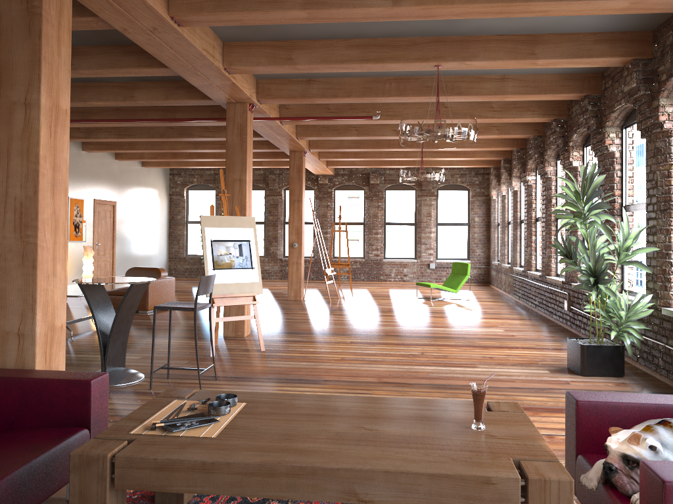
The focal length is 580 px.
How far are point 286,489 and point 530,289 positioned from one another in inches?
394

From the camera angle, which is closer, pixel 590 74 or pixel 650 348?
pixel 650 348

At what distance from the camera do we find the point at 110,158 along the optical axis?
45.3 feet

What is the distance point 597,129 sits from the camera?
23.6 feet

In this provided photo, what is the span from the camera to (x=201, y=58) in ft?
18.8

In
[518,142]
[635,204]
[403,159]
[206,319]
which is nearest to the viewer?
[635,204]

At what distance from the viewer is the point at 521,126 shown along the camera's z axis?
1012cm

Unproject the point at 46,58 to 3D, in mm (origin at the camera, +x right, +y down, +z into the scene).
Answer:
(-1644, -944, 3299)

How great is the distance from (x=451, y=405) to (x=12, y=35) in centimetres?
309

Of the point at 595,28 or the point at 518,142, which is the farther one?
the point at 518,142

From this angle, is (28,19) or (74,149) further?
(74,149)

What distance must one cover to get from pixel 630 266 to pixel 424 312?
4.19 m

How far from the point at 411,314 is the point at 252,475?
817cm

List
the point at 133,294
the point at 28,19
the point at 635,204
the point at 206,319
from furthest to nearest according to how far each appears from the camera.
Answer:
the point at 206,319, the point at 635,204, the point at 133,294, the point at 28,19

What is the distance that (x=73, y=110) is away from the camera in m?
9.47

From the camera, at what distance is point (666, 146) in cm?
561

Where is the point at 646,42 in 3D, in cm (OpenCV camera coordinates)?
(304, -179, 572)

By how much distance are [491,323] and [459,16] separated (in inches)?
222

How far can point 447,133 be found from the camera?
5662 millimetres

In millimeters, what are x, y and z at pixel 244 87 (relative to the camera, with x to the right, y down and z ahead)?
(-1116, -1664, 7036)

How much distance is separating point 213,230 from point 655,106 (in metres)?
4.81

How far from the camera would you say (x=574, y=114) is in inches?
325

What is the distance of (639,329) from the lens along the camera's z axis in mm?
6082
